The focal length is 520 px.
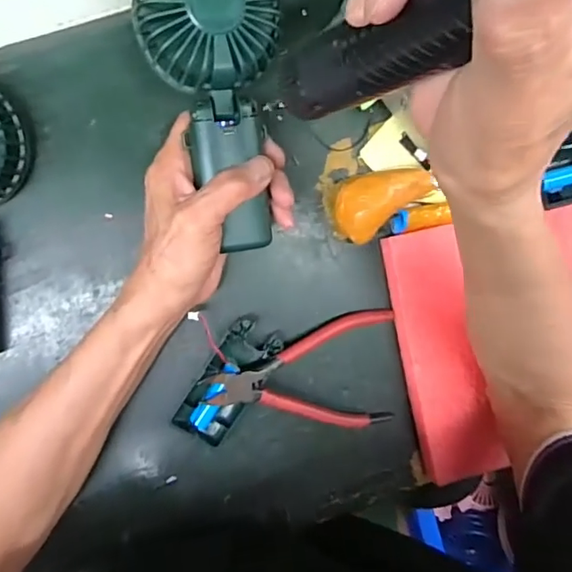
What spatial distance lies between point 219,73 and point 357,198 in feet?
0.398

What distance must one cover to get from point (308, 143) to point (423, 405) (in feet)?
0.696

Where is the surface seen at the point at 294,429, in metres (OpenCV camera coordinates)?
(0.007, 0.113, 0.413)

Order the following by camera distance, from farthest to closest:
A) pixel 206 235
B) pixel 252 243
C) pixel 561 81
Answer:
pixel 252 243 → pixel 206 235 → pixel 561 81

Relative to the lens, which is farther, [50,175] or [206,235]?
[50,175]

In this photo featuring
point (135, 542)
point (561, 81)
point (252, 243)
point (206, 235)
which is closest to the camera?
point (561, 81)

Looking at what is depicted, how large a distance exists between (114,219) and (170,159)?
0.244 ft

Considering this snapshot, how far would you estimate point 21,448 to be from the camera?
32.2 centimetres

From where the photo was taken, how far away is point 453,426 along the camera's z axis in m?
0.392

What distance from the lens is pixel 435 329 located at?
38.5 cm

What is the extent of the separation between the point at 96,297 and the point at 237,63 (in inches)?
7.37

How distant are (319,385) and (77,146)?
24.7cm

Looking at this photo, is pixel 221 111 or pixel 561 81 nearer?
pixel 561 81

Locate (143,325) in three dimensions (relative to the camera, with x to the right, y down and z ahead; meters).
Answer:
(-0.090, 0.025, 0.331)

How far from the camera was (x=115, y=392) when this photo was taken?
1.124 ft

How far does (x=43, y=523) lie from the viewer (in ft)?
1.145

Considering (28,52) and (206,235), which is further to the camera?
(28,52)

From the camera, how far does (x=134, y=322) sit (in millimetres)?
328

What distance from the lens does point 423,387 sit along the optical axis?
0.392 metres

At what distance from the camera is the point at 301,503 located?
16.21 inches

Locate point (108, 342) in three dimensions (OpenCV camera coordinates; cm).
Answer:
(-11.2, 3.6, 33.2)

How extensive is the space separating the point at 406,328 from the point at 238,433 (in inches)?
5.92

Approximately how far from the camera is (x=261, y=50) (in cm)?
30.9
